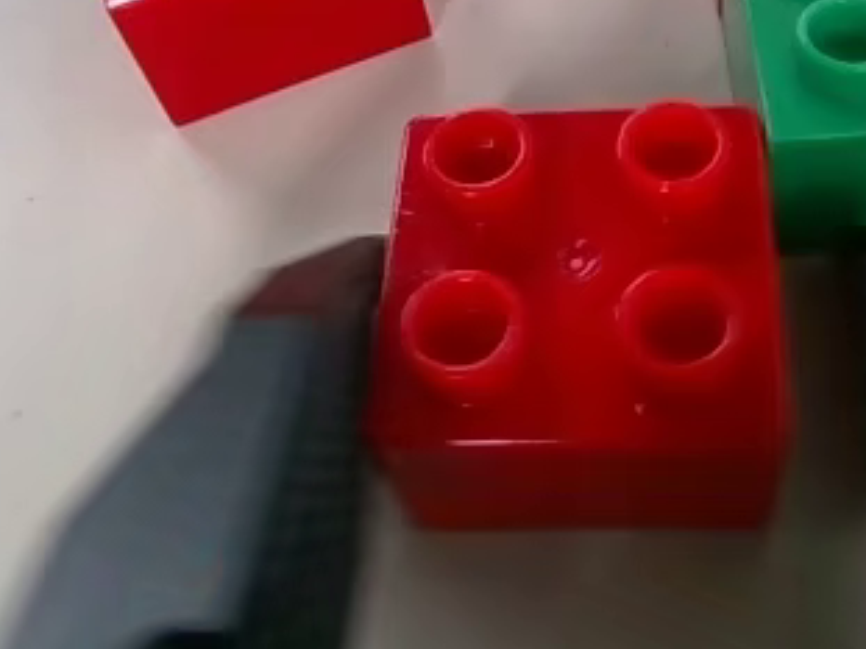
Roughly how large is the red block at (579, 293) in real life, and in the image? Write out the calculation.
Physical size: about 3.6 cm
Edges: (579, 112), (579, 525)
Apparent size = 525 - 112 = 413 px
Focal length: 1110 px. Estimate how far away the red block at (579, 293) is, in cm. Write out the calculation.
Distance = focal length * physical size / apparent size = 1110 * 3.6 / 413 = 9.7 cm
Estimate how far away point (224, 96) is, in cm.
12.9
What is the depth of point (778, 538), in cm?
9.3
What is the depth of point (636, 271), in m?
0.091
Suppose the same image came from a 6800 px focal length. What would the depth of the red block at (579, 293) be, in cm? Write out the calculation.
Distance = focal length * physical size / apparent size = 6800 * 3.6 / 413 = 59.3 cm
